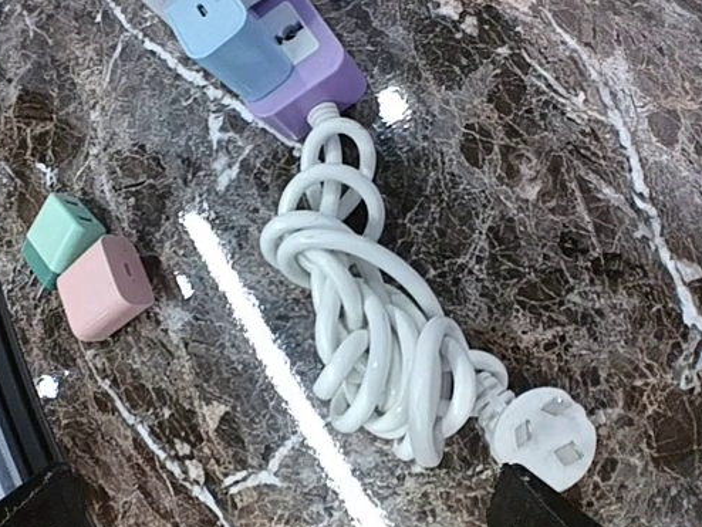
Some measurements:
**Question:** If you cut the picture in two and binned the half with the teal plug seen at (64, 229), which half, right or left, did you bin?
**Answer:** Left.

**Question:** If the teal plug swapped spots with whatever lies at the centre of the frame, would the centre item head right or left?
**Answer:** Left.

